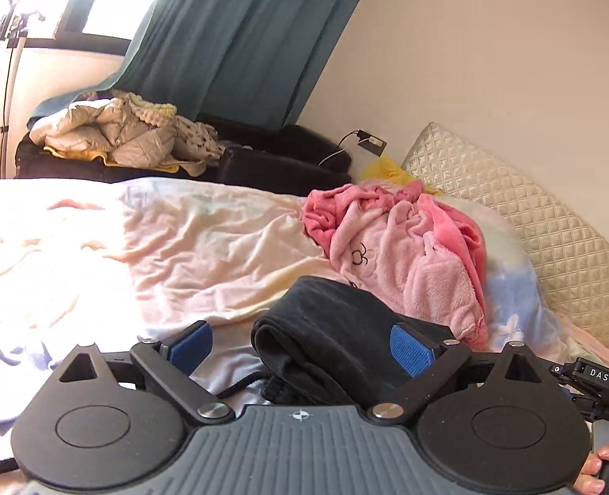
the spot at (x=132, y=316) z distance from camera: 0.28m
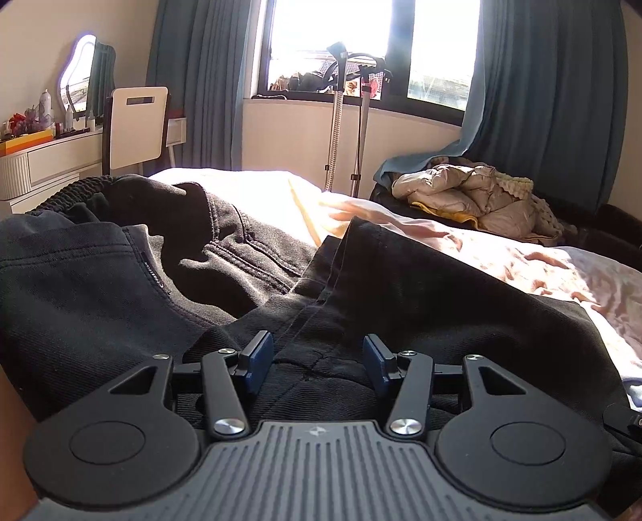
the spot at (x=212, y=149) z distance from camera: 1.58m
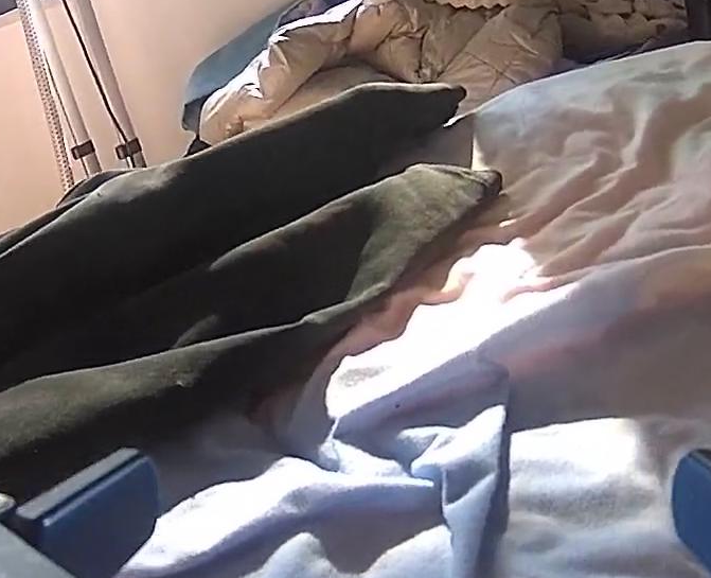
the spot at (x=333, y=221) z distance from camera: 0.45m
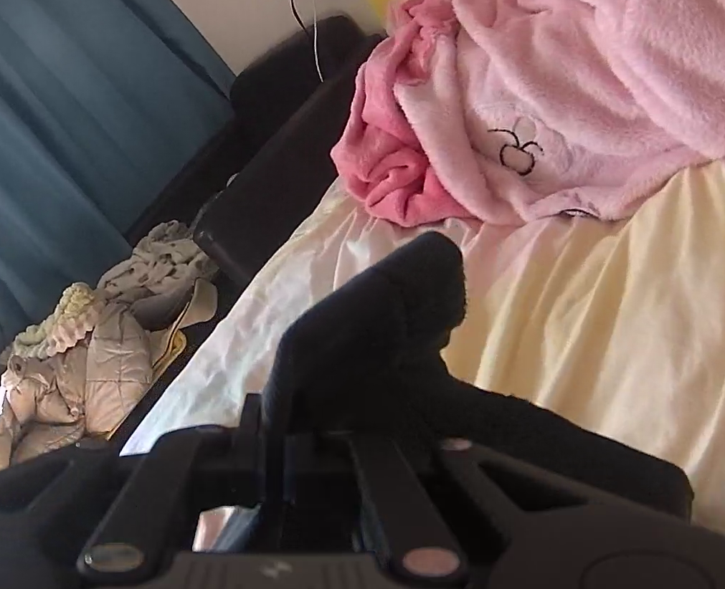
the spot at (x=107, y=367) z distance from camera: 0.96m
